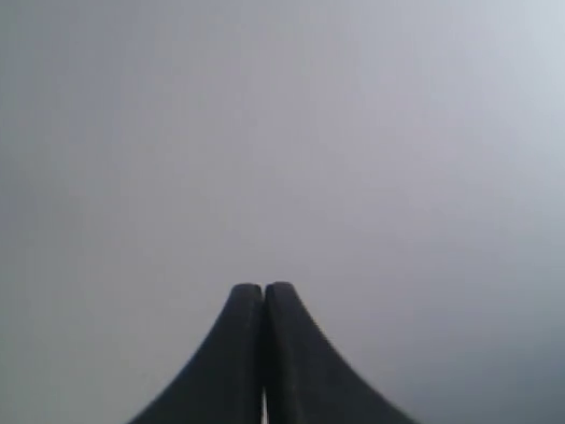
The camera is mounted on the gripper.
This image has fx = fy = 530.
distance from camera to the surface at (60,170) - 692 millimeters
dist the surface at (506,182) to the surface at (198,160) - 470 millimeters
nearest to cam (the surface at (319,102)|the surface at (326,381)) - the surface at (326,381)
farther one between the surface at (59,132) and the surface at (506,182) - the surface at (506,182)
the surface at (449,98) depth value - 774 millimeters
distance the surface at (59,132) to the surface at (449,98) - 544 millimeters
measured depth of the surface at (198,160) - 728 millimeters
